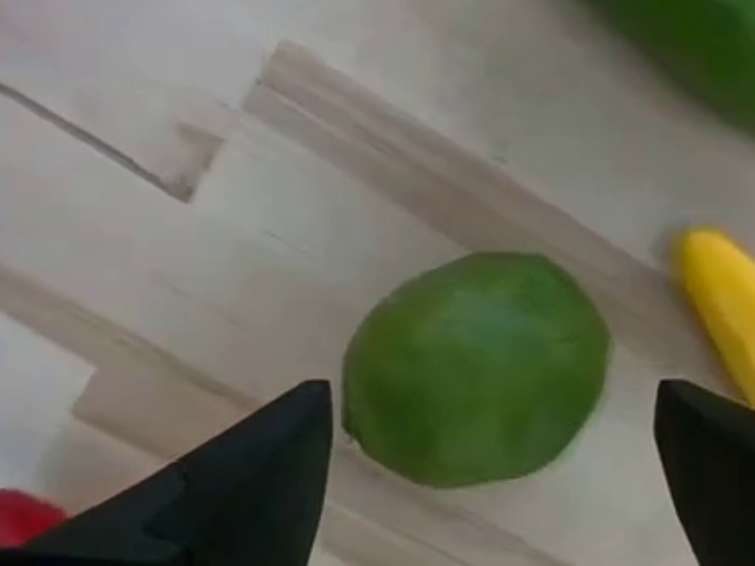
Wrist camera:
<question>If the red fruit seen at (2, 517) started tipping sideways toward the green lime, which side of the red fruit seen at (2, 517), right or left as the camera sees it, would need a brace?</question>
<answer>right</answer>
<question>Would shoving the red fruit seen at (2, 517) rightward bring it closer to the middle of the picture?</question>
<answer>yes</answer>
